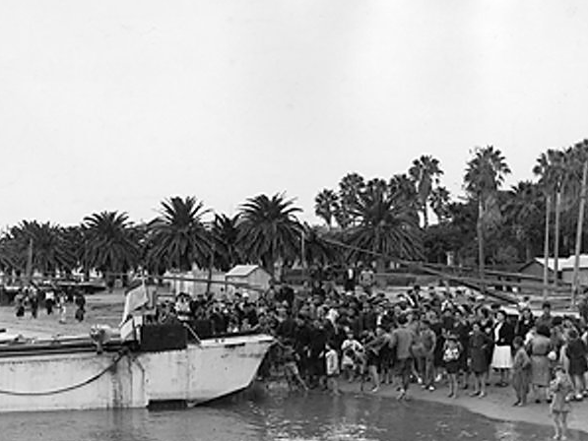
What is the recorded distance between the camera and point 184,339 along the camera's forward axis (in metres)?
17.8

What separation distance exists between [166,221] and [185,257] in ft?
8.44

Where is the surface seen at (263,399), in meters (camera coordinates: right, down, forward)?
(-0.66, 3.87, 18.98)

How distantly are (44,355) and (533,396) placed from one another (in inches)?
383

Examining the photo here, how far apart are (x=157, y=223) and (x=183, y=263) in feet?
10.00

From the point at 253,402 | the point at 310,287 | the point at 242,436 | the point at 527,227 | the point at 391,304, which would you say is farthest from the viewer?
the point at 527,227

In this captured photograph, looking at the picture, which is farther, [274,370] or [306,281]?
[306,281]

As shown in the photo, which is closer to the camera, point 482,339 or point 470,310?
point 482,339

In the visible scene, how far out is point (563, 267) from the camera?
5132 cm

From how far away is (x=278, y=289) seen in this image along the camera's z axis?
2793 cm

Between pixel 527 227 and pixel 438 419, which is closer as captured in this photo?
pixel 438 419

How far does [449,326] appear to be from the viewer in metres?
18.1

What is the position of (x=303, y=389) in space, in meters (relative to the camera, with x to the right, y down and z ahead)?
(0.22, 3.76, 19.48)

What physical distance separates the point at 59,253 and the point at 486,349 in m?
66.6

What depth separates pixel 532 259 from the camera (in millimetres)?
59036

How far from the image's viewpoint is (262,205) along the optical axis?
157 ft

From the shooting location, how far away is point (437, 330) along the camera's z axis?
59.0ft

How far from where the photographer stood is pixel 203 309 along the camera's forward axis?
77.4 feet

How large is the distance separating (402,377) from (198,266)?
3375cm

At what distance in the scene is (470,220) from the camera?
7357 centimetres

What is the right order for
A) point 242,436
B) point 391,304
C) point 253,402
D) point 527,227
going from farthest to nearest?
point 527,227 > point 391,304 > point 253,402 > point 242,436

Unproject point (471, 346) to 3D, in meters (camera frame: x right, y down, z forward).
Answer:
(3.42, 2.42, 16.89)

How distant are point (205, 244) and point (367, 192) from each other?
23252 millimetres
